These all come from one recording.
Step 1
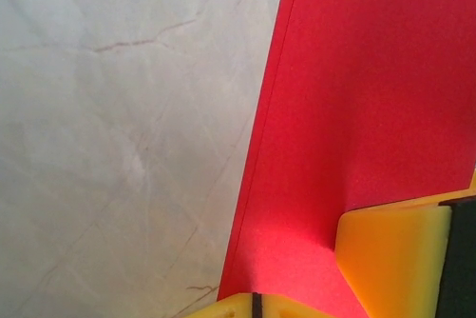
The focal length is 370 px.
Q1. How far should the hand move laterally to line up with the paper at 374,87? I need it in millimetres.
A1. right: 30 mm

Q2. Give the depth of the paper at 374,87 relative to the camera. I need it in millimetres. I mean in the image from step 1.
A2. 95 mm

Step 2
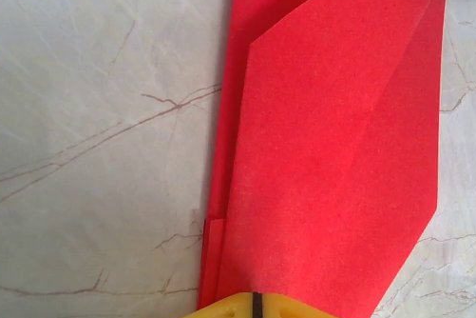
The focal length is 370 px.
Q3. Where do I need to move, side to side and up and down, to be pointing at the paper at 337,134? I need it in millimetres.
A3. right: 22 mm, up: 36 mm

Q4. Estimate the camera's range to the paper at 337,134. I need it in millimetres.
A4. 105 mm

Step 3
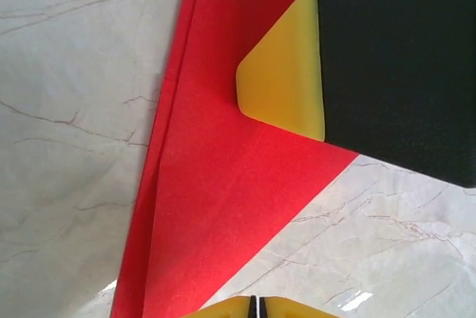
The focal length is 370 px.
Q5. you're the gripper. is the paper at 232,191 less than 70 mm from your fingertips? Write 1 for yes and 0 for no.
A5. 1

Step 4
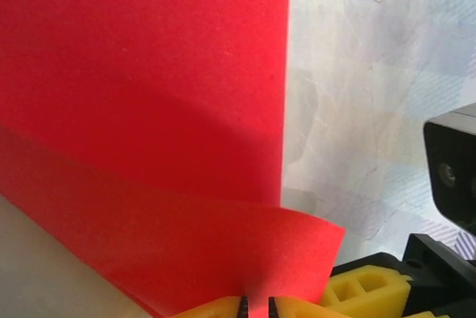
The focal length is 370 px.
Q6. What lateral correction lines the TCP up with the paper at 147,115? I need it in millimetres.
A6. left: 20 mm

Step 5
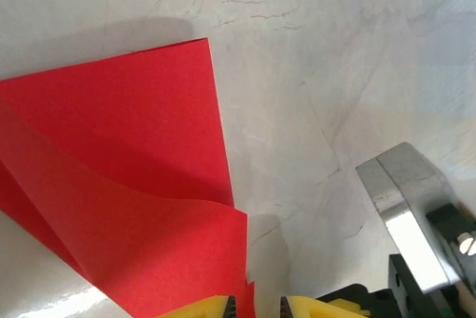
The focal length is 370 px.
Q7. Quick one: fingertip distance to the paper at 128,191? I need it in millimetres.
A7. 52 mm

